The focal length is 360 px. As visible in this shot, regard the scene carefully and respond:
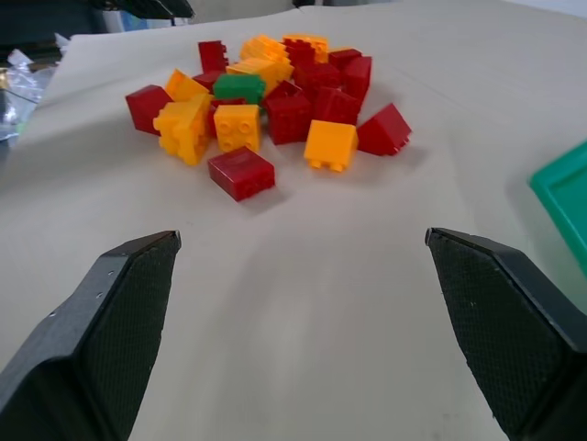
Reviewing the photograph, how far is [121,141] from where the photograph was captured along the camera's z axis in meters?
0.304

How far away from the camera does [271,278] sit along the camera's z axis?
18.5 centimetres

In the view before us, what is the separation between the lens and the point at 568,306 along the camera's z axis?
0.062 m

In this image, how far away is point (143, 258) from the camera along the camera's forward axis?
78mm

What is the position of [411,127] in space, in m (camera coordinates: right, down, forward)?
(0.104, -0.078, 0.307)

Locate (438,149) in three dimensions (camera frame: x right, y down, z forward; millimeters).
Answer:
(115, -54, 277)

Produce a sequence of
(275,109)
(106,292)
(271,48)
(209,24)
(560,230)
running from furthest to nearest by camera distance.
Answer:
(209,24) > (271,48) > (275,109) > (560,230) > (106,292)

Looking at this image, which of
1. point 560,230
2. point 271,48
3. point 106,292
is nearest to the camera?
point 106,292

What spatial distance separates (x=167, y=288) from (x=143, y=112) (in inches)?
9.65

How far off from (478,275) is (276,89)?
262mm

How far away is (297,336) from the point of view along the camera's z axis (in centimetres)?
15.9

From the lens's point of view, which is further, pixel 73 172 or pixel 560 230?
pixel 73 172

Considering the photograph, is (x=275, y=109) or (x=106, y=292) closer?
(x=106, y=292)

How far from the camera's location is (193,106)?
0.277 meters

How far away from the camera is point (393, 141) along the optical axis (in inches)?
10.29

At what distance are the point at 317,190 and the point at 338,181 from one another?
0.018 metres

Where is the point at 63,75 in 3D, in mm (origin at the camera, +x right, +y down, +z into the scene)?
(-282, -180, 452)

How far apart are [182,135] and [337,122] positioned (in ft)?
0.372

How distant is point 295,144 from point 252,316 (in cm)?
15.9

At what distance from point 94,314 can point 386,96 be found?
35.4 centimetres

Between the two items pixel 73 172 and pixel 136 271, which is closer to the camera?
pixel 136 271

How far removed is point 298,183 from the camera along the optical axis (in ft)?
0.818

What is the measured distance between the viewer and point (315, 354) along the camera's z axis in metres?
0.153
